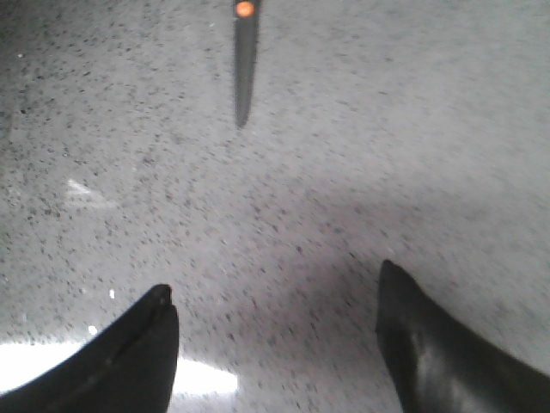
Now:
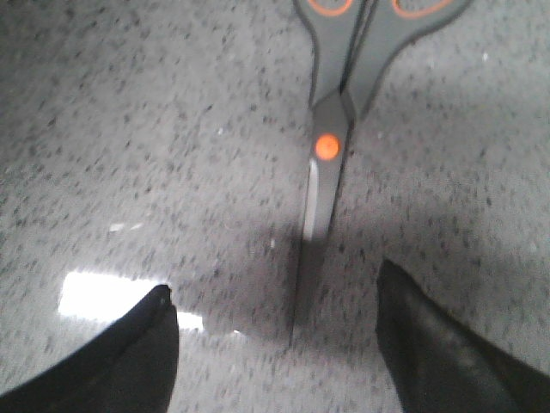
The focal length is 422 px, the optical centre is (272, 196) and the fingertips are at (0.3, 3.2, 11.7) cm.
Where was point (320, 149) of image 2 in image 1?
[239, 9]
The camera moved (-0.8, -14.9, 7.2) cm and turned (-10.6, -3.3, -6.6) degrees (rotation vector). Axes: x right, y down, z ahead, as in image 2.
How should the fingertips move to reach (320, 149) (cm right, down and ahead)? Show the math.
In image 1: (239, 9)
Lens distortion: small
Corrected for the turn = (239, 9) rotated by (10.6, 3.3, 6.6) degrees = (290, -95)
Disparity in y = -95 - 149 = -244 px
Pixels from centre = -95 - 196 = -291 px
Depth = (focal length × move down - pixels from centre × move ahead) / disparity = (422 × (-14.9) - (-291) × 7.2) / (-244) = (-6287.8 - (-2095.2)) / (-244) = -4192.6 / (-244) = 17.2 cm
Right of the camera = (x - centre x) × depth / focal length = (320 - 272) × 17.2 / 422 = 2.0 cm
Down from the camera = (y - centre y) × depth / focal length = (149 - 196) × 17.2 / 422 = -1.9 cm
Offset = (right, down, depth) - fingertips = (2.0, -1.9, 17.2) - (0.3, 3.2, 11.7) = (1.7, -5.1, 5.5) cm
Is that point where the fingertips would close? no
